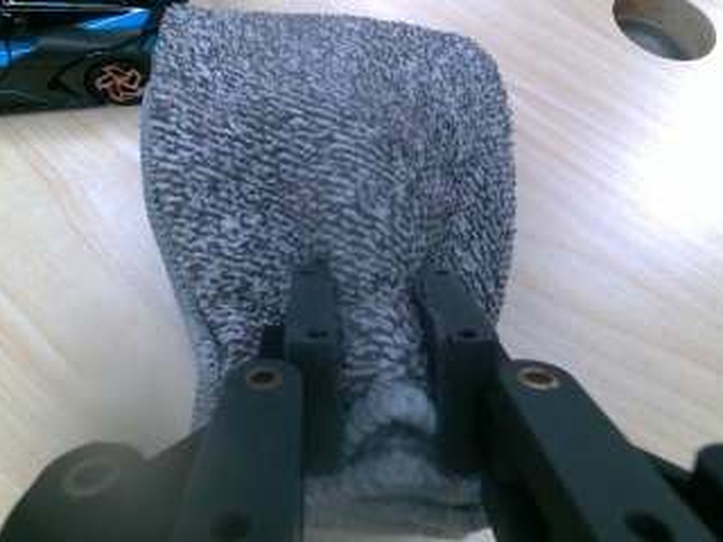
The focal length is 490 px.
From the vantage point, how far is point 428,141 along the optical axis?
0.348ft

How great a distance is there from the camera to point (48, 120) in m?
0.173

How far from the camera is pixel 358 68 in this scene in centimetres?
11.3

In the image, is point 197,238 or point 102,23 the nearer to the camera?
point 197,238

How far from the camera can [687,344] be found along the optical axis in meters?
0.173

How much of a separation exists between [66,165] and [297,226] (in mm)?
120

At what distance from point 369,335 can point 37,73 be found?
15.6 cm

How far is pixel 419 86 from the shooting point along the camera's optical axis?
0.115m

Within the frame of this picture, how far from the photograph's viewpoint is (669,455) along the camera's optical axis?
156mm

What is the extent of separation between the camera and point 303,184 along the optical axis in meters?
0.096

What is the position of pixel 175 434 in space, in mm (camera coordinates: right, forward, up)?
(-53, 137, -47)

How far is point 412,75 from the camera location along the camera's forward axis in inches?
4.59

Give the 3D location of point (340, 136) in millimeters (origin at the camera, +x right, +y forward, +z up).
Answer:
(-4, 99, 27)

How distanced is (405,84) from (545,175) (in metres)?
0.101

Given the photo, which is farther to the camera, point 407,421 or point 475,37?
point 475,37

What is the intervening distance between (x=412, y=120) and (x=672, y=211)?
0.458ft

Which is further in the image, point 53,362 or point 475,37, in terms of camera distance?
point 475,37

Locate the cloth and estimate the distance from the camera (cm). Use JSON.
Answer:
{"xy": [335, 145], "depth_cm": 9.8}
